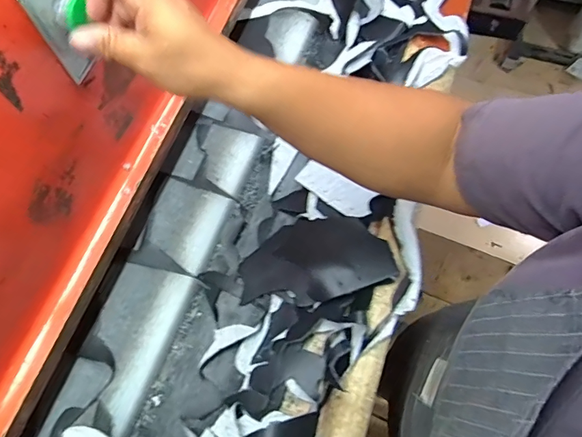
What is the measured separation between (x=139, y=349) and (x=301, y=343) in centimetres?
17.6

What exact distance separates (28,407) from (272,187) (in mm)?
359

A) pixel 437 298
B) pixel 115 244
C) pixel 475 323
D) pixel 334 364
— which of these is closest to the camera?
pixel 475 323

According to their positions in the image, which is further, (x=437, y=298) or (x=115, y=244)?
(x=437, y=298)

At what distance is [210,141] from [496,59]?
5.556 ft

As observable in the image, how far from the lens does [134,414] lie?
0.45m

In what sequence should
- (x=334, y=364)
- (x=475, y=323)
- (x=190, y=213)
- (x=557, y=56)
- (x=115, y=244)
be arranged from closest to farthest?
(x=475, y=323)
(x=334, y=364)
(x=115, y=244)
(x=190, y=213)
(x=557, y=56)

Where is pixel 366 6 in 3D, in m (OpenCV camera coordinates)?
(0.119, -0.334, 0.678)

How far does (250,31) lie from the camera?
0.67m

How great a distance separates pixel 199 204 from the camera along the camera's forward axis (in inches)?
21.11

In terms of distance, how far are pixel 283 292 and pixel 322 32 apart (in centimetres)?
43.4

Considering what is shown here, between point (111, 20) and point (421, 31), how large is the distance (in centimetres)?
47.5

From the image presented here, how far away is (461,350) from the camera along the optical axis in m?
0.31

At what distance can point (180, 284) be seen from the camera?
1.641ft

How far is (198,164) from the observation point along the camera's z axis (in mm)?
560

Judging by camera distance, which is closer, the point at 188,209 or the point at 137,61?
the point at 137,61

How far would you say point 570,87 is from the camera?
1.78m

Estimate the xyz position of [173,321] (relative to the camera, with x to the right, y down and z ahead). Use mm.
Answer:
(-134, 117, 492)

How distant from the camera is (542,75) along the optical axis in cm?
182.5

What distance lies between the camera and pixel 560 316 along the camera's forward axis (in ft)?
0.80

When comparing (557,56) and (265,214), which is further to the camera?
(557,56)

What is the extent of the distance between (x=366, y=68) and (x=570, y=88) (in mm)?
1612

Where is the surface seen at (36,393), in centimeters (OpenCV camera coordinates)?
(-24.7, 17.0, 41.8)
